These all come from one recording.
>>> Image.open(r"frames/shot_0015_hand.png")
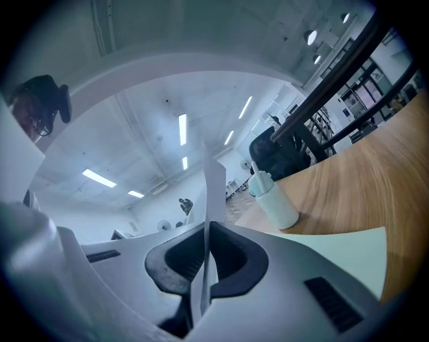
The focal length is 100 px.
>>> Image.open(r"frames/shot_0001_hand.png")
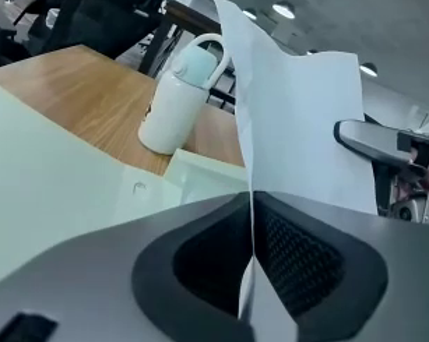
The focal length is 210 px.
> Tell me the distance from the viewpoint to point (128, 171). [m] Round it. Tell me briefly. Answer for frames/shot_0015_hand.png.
3.0 metres from the camera.
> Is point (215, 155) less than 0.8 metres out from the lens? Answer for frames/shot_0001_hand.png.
Yep.
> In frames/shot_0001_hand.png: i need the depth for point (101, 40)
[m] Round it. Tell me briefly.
0.7 metres, roughly.
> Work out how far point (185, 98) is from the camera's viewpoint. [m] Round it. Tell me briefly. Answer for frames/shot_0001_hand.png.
Depth: 0.3 metres.
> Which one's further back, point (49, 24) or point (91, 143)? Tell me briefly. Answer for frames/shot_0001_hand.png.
Point (49, 24) is further.
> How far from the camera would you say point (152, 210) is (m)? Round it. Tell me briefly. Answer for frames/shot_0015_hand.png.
I'd estimate 4.5 metres.
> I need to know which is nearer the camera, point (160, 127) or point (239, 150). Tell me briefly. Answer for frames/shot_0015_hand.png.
Going with point (160, 127).
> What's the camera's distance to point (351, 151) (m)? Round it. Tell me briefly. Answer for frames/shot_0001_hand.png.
Roughly 0.2 metres.
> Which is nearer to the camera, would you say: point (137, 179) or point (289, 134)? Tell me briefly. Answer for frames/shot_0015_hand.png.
Going with point (289, 134).
